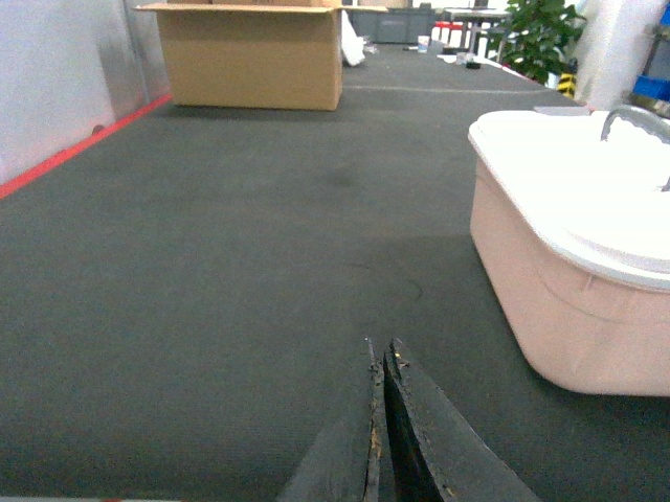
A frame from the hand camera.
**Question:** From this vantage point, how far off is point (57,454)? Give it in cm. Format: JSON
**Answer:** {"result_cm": 31.0}

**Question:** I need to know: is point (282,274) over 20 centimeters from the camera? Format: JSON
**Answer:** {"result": true}

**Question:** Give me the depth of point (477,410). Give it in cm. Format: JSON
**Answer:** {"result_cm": 33.6}

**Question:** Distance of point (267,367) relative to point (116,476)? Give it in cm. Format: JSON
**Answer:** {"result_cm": 13.4}

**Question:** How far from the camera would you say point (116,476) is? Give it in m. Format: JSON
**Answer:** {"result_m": 0.298}

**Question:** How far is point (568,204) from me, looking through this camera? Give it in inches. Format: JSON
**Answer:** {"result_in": 11.4}

